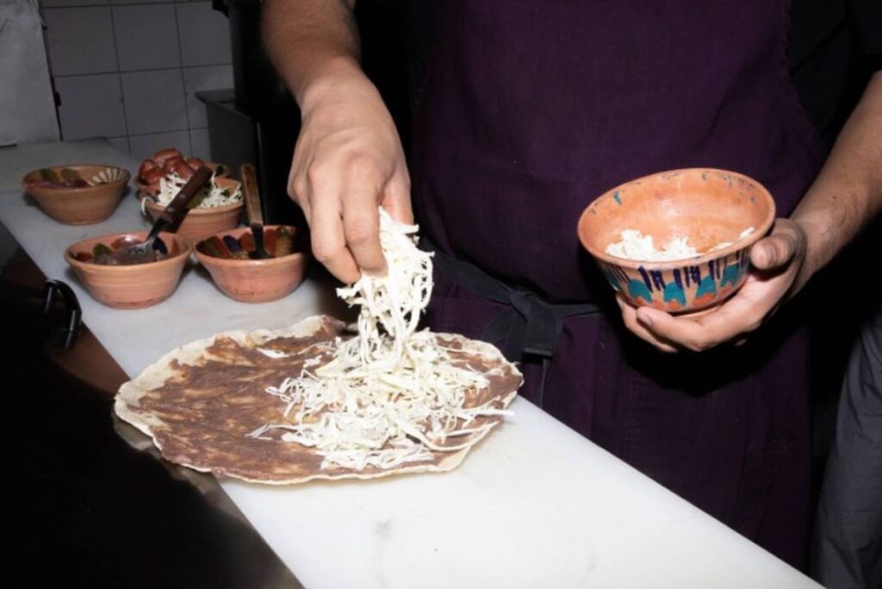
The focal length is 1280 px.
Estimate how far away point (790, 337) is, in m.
1.238
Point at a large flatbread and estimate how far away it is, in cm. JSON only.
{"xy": [238, 404], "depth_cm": 111.8}
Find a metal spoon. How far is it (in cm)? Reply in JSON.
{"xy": [253, 210], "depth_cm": 134.5}
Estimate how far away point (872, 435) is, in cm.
153.5
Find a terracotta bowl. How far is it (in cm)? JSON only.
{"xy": [679, 217], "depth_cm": 112.3}
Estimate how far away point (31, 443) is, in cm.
104.9
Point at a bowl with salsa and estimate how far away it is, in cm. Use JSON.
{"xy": [127, 269], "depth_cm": 128.0}
